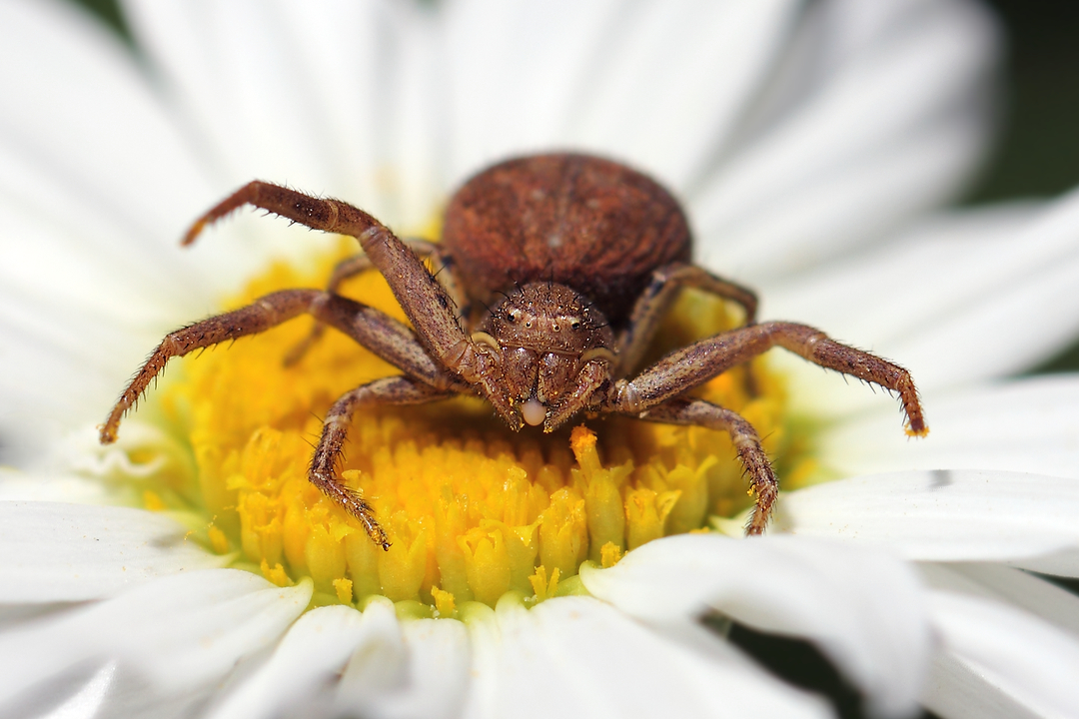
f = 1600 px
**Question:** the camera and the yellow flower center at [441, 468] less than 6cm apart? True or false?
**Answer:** true

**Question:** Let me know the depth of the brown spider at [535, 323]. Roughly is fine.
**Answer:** 3cm

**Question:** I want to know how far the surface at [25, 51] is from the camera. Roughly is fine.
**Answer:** 4cm

